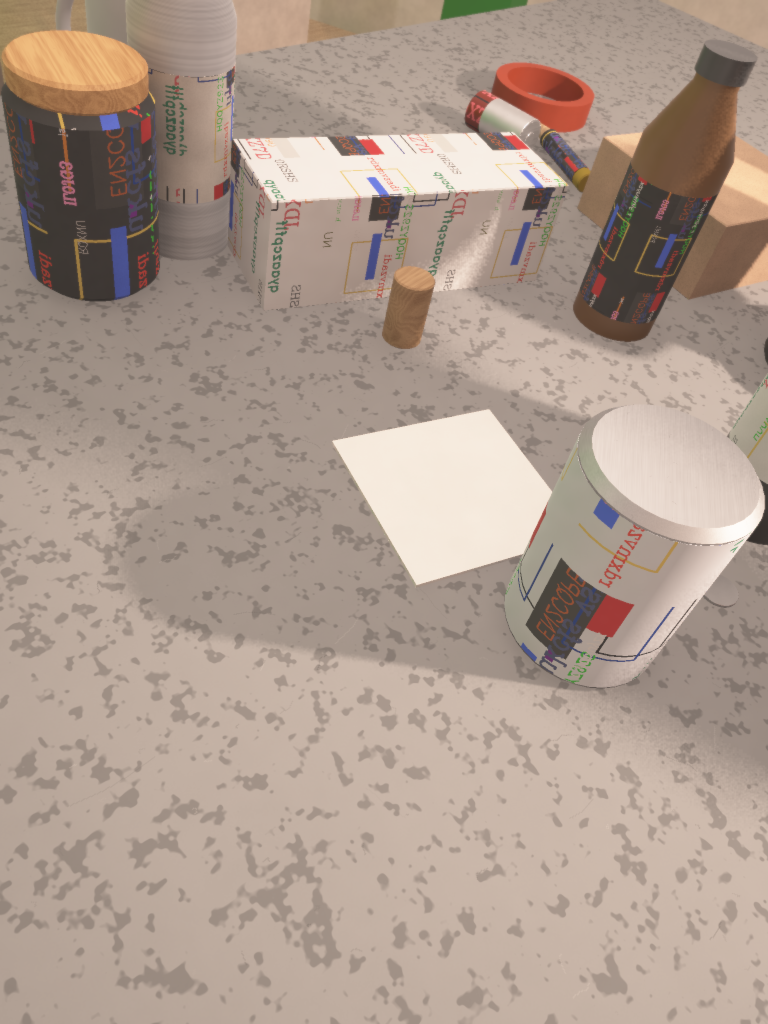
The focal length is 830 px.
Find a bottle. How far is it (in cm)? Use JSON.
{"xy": [665, 198], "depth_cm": 49.2}
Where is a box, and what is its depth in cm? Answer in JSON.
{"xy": [387, 213], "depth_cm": 50.2}
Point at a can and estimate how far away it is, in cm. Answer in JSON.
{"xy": [629, 542], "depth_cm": 30.3}
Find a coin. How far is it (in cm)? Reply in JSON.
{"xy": [722, 593], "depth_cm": 42.4}
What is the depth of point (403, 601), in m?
0.39
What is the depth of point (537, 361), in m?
0.53
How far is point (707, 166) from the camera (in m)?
0.48
